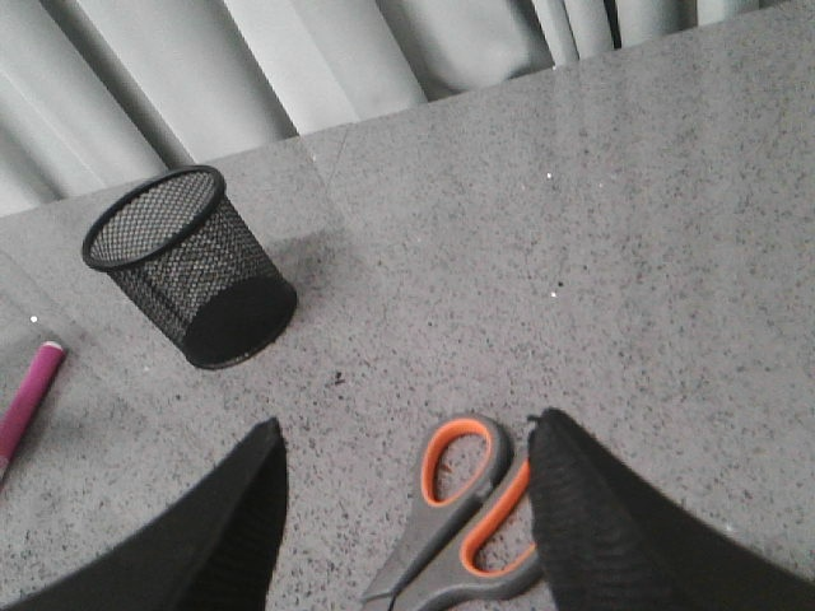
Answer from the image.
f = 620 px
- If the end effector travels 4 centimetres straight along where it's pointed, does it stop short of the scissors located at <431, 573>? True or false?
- true
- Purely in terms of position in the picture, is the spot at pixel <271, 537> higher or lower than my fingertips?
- lower
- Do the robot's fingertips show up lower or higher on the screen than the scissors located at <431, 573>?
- higher
